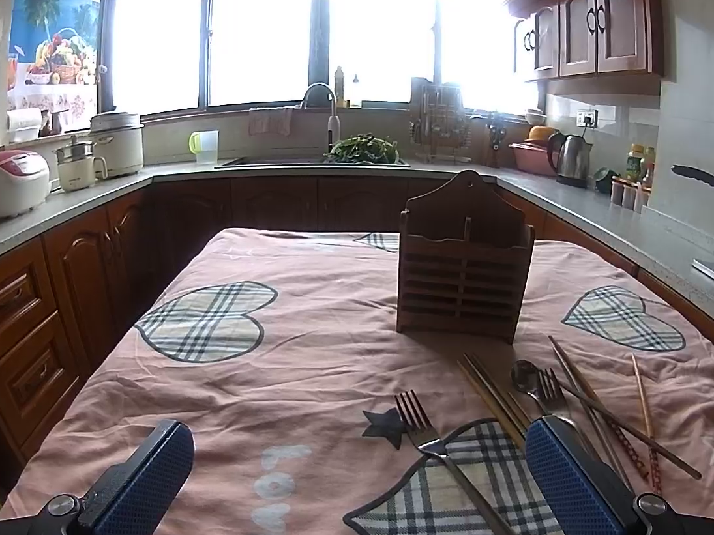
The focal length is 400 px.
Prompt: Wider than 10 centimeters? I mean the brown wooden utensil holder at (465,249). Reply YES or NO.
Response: YES

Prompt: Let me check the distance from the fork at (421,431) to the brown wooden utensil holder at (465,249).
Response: 20.1 centimeters or so.

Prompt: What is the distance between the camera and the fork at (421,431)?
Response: Depth: 31.9 centimeters.

